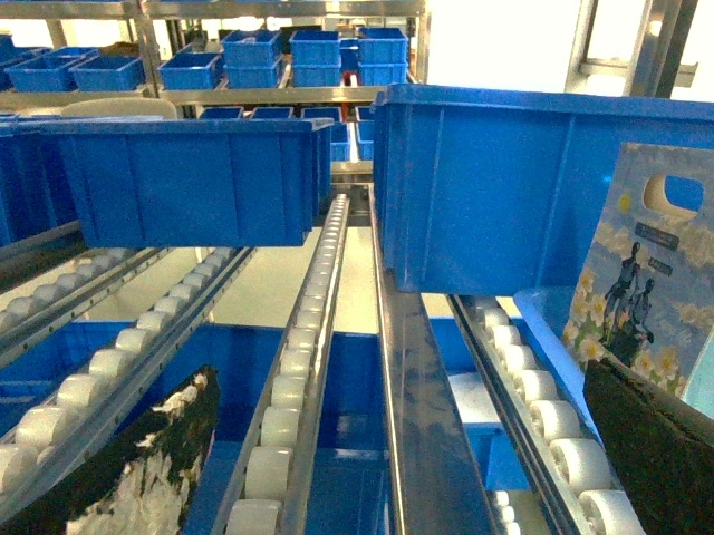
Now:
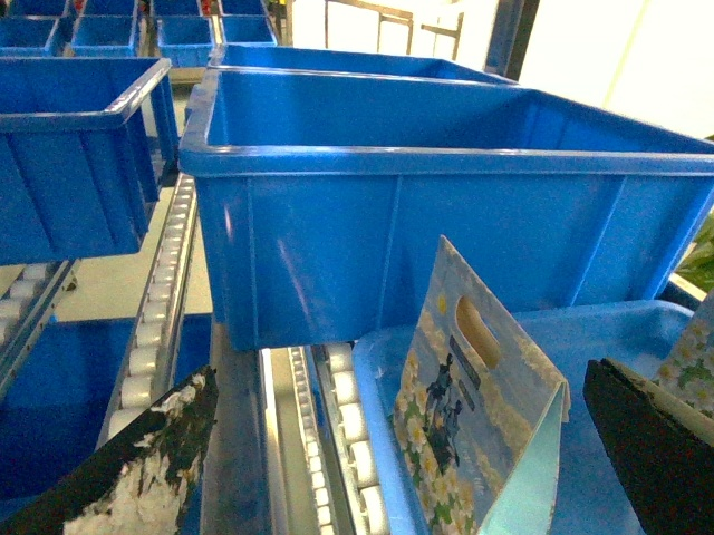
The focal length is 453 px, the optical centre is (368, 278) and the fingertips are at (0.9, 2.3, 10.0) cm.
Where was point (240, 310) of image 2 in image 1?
[413, 247]
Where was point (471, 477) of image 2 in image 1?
[672, 338]
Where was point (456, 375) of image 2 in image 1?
[645, 257]
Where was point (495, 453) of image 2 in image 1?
[706, 289]
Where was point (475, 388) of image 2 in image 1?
[672, 250]
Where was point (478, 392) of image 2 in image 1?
[676, 252]
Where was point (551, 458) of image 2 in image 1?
out of view
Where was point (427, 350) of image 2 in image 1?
[606, 257]
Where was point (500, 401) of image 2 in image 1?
[708, 237]
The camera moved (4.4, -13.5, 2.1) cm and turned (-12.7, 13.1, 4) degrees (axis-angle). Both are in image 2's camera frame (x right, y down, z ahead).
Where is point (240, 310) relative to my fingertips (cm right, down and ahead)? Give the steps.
Match in image 1: (413, 247)
Lens distortion: small
Corrected for the turn = (413, 247) rotated by (12.7, -13.1, -4) degrees = (302, 143)
Parallax in y = 143 − 310 = -167 px
Pixels from centre = 143 − 278 = -135 px
Depth = (focal length × move down − pixels from centre × move ahead) / parallax = (453 × (-13.5) − (-135) × 2.1) / (-167) = (-6115.5 − (-283.5)) / (-167) = -5832 / (-167) = 34.9 cm
Right of the camera = (x − centre x) × depth / focal length = (240 − 368) × 34.9 / 453 = -9.9 cm
Down from the camera = (y − centre y) × depth / focal length = (310 − 278) × 34.9 / 453 = 2.5 cm
From the fingertips = (right, down, depth) − fingertips = (-9.9, 2.5, 34.9) − (0.9, 2.3, 10.0) = (-10.8, 0.2, 24.9) cm
If I closed now, would that point be between the fingertips? no
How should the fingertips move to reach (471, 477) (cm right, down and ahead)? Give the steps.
Match in image 1: (672, 338)
Lens distortion: small
Corrected for the turn = (672, 338) rotated by (12.7, -13.1, -4) degrees = (539, 220)
Parallax in y = 220 − 477 = -257 px
Pixels from centre = 220 − 278 = -58 px
Depth = (focal length × move down − pixels from centre × move ahead) / parallax = (453 × (-13.5) − (-58) × 2.1) / (-257) = (-6115.5 − (-121.8)) / (-257) = -5993.7 / (-257) = 23.3 cm
Right of the camera = (x − centre x) × depth / focal length = (471 − 368) × 23.3 / 453 = 5.3 cm
Down from the camera = (y − centre y) × depth / focal length = (477 − 278) × 23.3 / 453 = 10.2 cm
From the fingertips = (right, down, depth) − fingertips = (5.3, 10.2, 23.3) − (0.9, 2.3, 10.0) = (4.4, 7.9, 13.3) cm
If I closed now, would that point be between the fingertips? no
